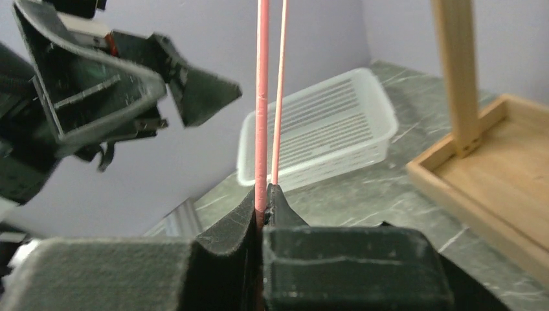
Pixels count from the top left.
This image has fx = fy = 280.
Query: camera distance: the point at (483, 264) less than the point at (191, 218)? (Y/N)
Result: Y.
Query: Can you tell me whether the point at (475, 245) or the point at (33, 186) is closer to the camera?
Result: It's the point at (33, 186).
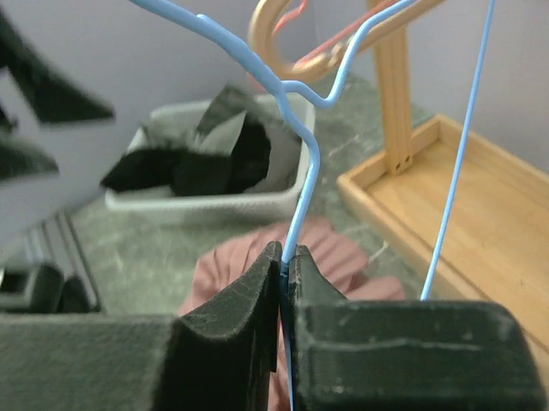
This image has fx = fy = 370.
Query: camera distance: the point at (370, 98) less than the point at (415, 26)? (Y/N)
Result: N.
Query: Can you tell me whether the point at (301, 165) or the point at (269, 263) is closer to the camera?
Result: It's the point at (269, 263).
